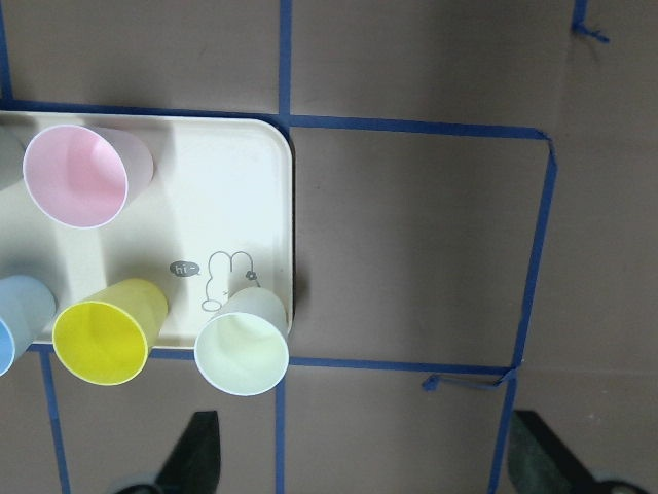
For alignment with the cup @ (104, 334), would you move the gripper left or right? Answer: Left
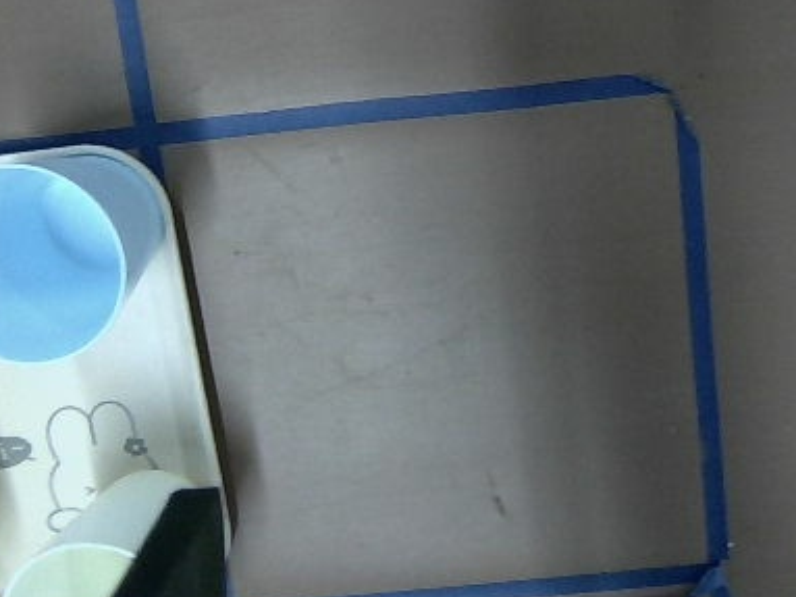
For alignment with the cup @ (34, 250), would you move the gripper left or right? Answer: Left
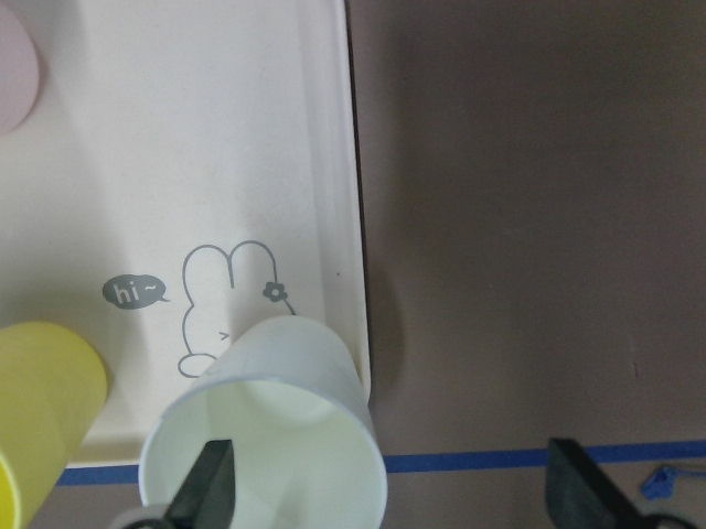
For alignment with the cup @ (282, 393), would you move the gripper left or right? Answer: Left
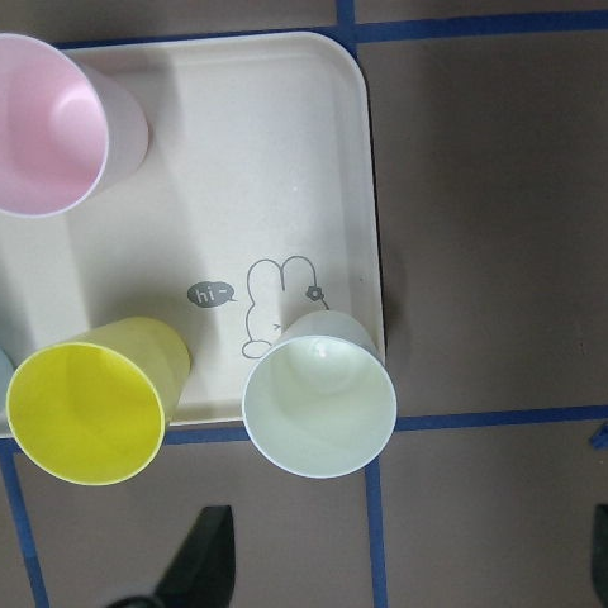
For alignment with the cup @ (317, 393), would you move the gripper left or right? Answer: Left
